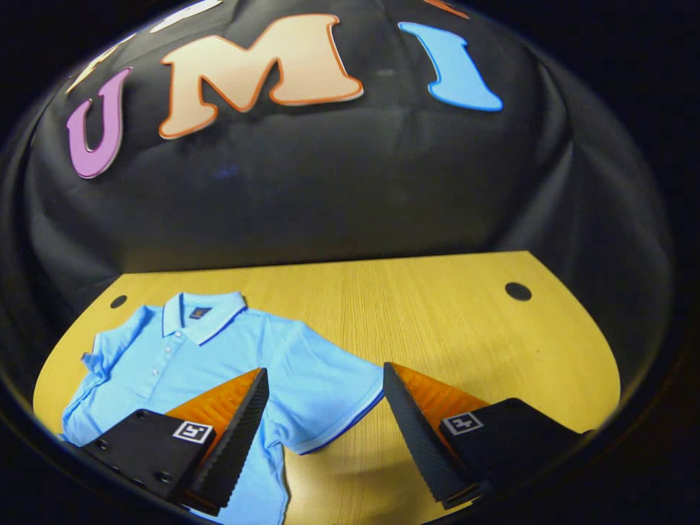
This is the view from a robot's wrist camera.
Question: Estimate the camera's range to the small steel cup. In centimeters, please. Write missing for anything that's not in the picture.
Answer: missing

Question: Do you have the collar in sight? Answer yes or no.
Answer: yes

